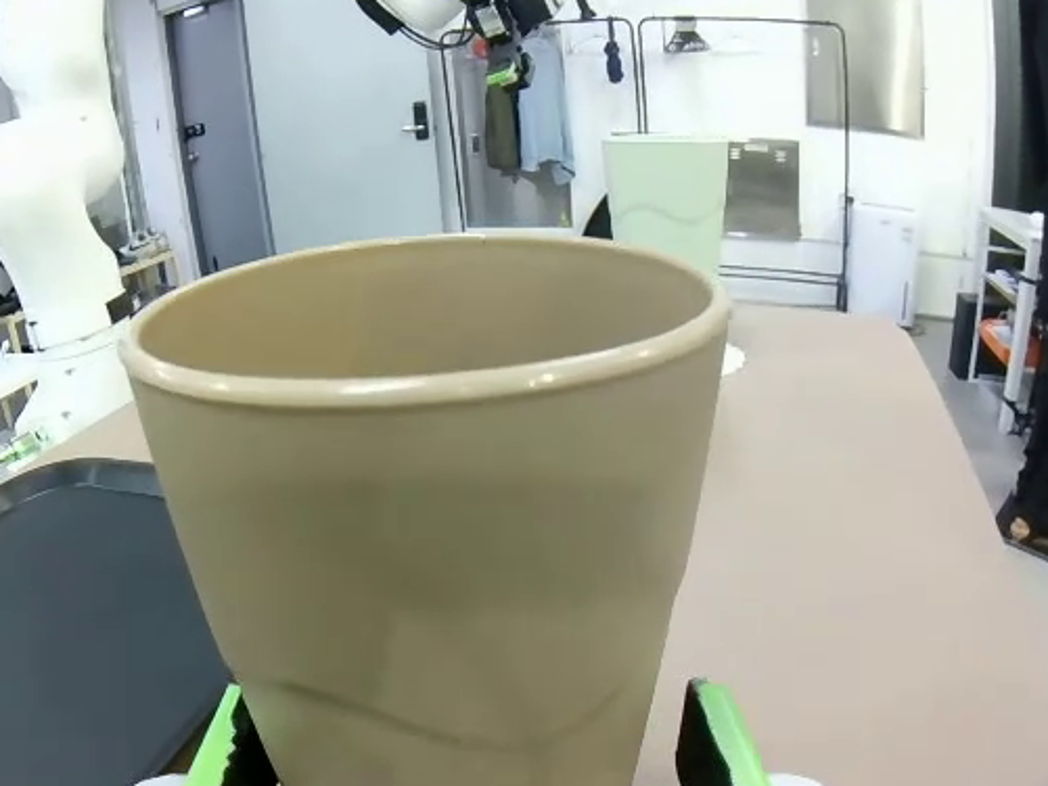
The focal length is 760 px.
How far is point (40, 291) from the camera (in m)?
0.632
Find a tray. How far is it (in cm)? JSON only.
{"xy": [26, 667], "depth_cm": 27.2}
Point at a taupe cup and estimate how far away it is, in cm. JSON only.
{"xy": [429, 448], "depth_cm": 6.6}
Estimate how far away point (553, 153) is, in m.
3.506
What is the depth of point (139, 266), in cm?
291.5
